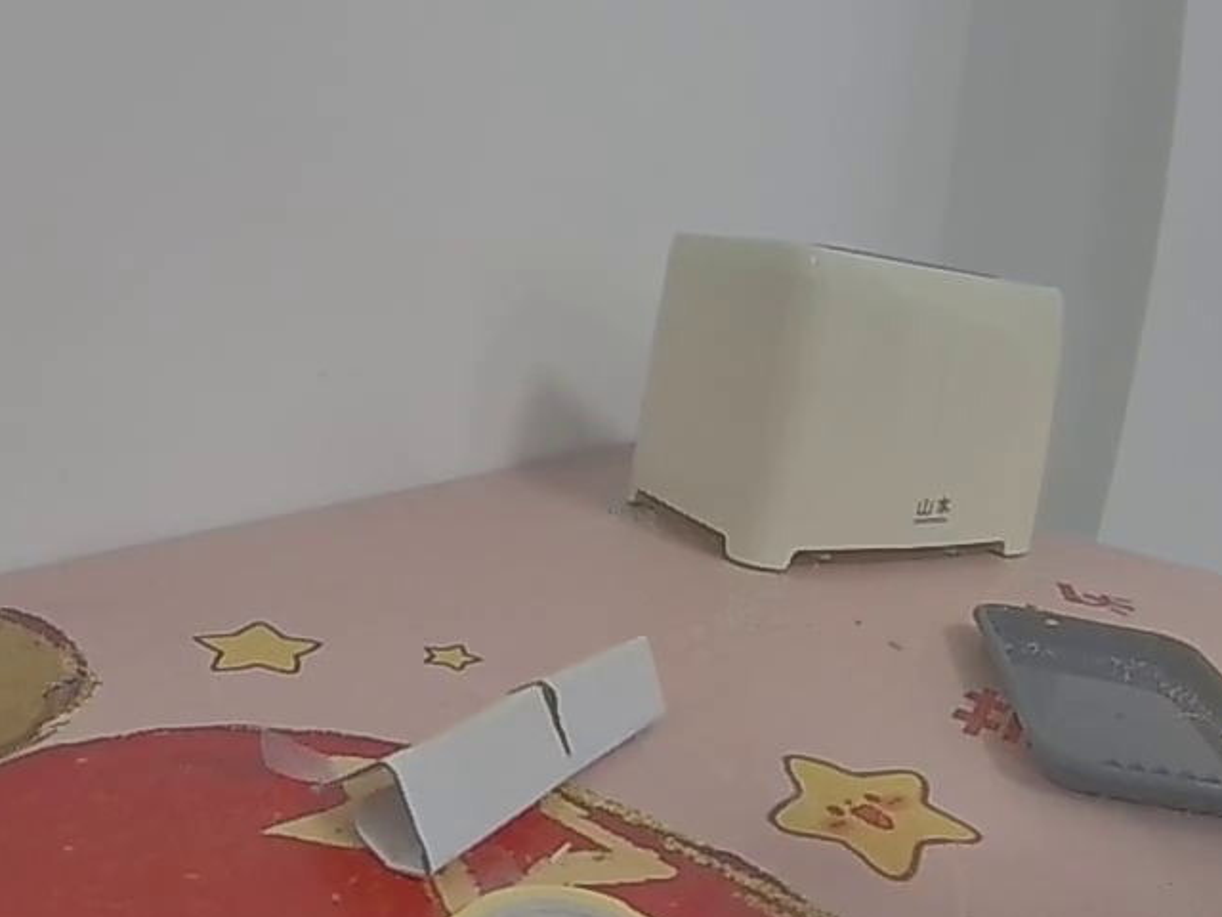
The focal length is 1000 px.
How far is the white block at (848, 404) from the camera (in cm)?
49.3
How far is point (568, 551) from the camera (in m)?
0.480
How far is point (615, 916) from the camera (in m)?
0.211
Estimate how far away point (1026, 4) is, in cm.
118.9
